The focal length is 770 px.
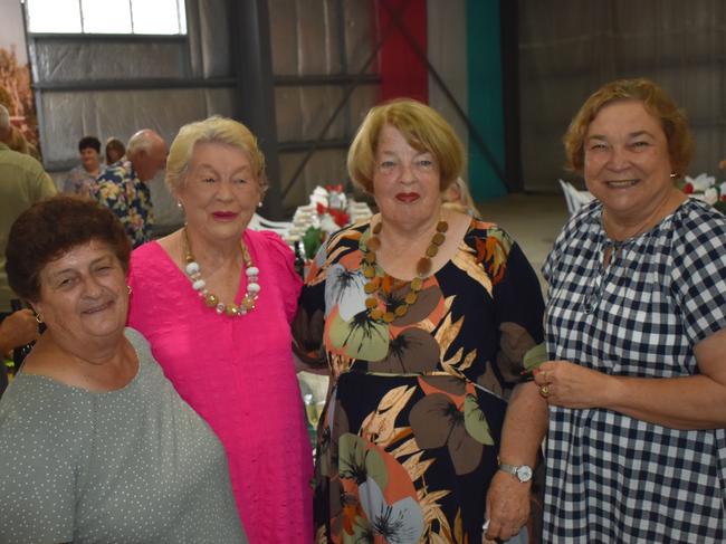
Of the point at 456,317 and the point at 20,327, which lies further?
the point at 20,327

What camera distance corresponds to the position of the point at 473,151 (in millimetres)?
14711

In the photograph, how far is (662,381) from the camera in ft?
5.43

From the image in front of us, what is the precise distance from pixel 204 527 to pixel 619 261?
1.10 m

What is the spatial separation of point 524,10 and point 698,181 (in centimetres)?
1063

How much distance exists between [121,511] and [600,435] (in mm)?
1061

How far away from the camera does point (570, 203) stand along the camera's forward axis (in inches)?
329

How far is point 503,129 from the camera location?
49.6ft

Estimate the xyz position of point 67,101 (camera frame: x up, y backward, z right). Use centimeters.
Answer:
(225, -1020, -389)

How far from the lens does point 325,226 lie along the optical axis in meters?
4.99

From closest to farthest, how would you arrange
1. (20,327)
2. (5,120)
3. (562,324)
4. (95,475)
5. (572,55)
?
1. (95,475)
2. (562,324)
3. (20,327)
4. (5,120)
5. (572,55)

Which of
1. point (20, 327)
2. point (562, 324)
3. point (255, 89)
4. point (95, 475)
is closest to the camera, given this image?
point (95, 475)

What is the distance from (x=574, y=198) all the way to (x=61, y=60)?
6.82 metres

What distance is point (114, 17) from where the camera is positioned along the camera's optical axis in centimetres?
1055

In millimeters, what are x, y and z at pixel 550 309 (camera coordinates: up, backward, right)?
(-93, -1901, 460)

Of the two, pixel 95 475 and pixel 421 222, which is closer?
pixel 95 475

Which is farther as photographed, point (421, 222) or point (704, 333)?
point (421, 222)

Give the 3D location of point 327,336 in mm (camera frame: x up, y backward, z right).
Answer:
(-171, -2045, -93)

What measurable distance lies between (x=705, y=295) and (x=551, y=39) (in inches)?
541

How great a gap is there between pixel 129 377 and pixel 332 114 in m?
11.5

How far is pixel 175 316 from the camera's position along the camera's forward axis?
6.80ft

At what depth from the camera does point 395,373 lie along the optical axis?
194cm

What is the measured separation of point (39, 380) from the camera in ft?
4.96
